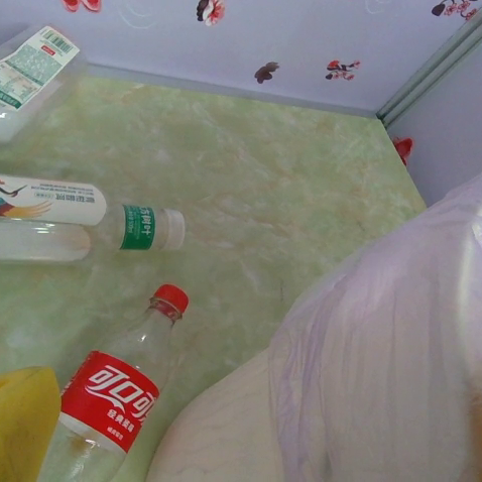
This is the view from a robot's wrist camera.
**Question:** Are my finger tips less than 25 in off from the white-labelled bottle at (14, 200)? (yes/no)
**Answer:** yes

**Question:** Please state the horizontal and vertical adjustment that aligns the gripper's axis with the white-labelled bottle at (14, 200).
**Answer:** left by 6.8 in and down by 1.7 in

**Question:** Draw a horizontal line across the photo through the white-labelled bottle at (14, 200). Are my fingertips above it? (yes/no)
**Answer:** no

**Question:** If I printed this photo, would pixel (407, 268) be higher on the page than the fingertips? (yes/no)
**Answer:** yes

